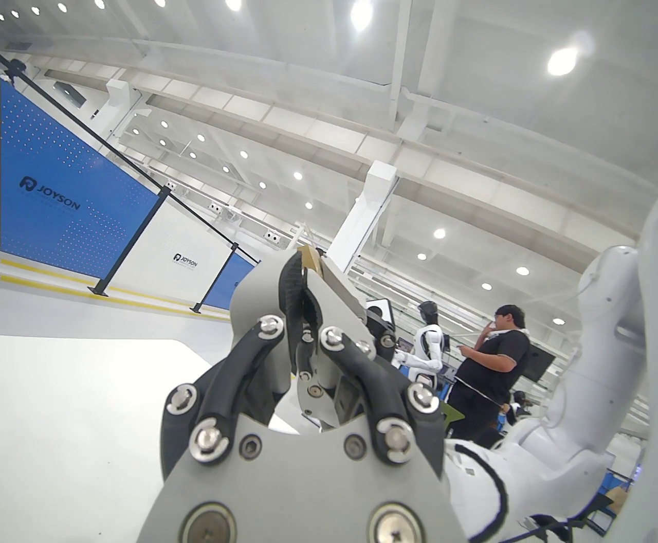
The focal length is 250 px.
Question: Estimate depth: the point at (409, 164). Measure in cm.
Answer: 379.3 cm

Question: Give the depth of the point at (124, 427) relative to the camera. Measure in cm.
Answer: 31.9 cm

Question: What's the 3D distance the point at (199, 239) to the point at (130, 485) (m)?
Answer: 3.035 m

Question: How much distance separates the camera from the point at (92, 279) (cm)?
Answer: 210.2 cm

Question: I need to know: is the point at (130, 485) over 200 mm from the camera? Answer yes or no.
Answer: yes

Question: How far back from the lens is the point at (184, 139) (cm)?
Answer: 695.9 cm

